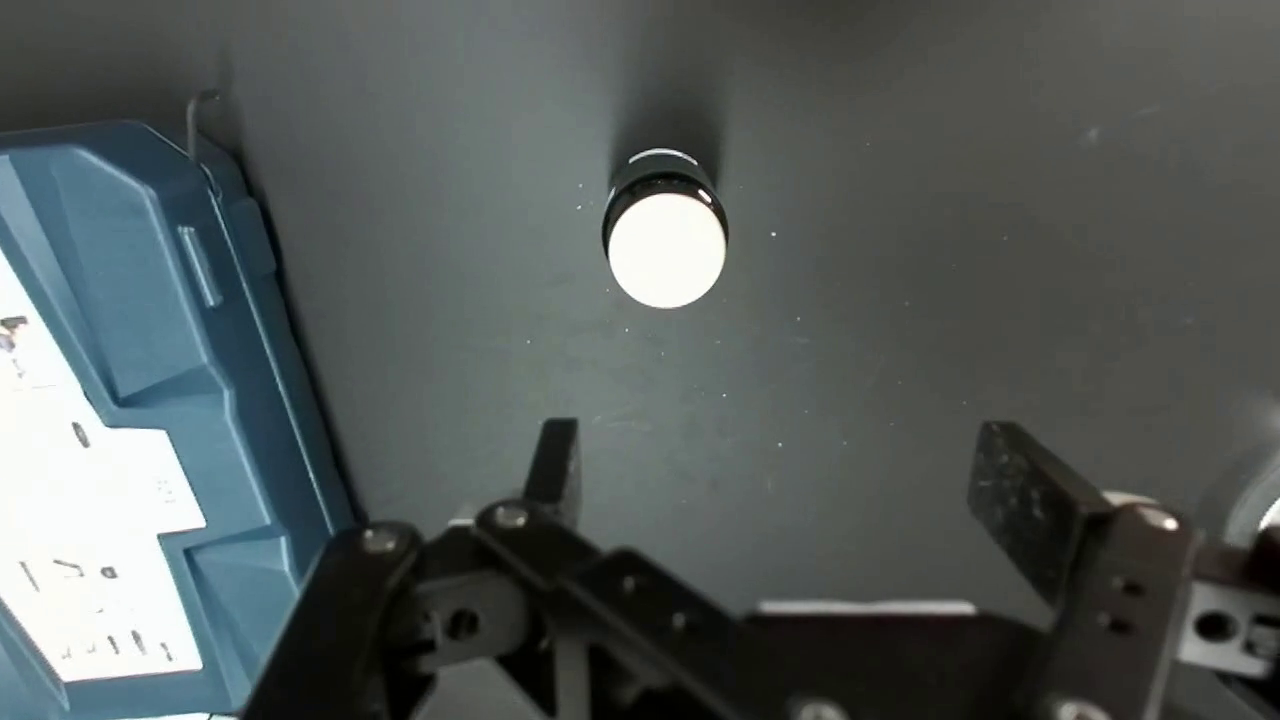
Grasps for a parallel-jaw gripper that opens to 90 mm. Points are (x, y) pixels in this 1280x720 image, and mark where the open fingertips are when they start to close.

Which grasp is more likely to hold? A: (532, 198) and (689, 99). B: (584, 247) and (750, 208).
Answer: B

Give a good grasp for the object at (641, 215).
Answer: [[590, 241], [744, 220]]

